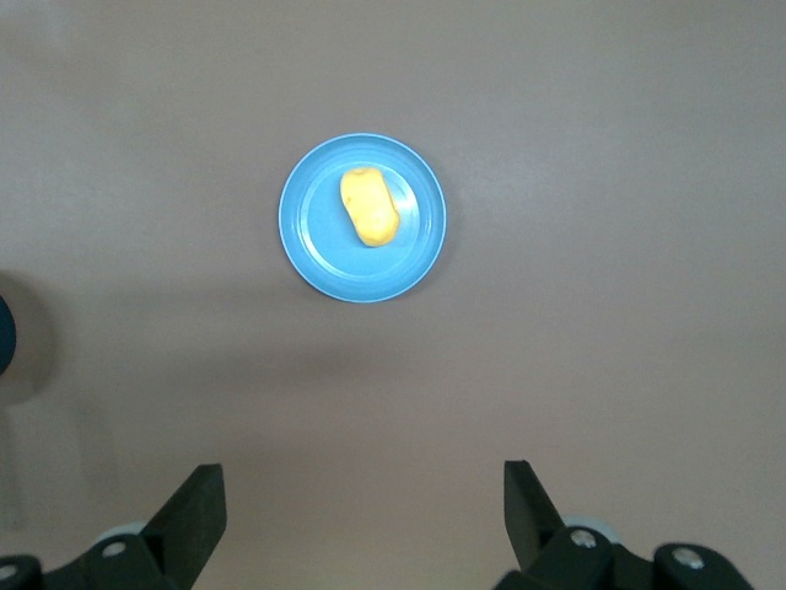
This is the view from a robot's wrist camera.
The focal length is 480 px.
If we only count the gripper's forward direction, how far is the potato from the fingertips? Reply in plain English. 38.1 cm forward.
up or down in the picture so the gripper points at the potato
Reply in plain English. Up in the wrist-cam view.
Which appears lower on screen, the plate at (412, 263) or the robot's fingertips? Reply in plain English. The robot's fingertips are lower in the image.
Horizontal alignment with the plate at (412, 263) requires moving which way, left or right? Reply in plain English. The plate? right.
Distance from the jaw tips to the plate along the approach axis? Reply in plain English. Around 41.7 cm to go.
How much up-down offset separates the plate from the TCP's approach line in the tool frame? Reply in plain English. Offset is 5.2 cm up.
